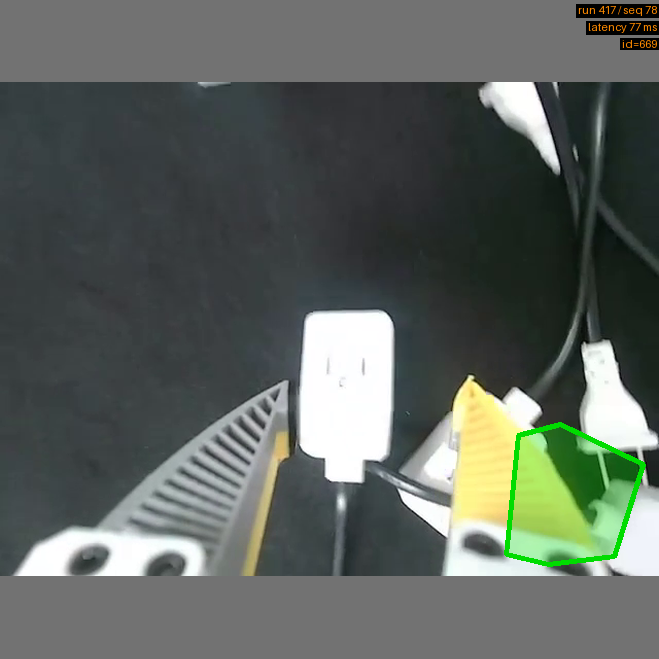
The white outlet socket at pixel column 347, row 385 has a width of 24 mm.
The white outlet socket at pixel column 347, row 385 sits 119 mm from the camera.
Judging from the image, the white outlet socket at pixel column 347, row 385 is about 45 mm long.
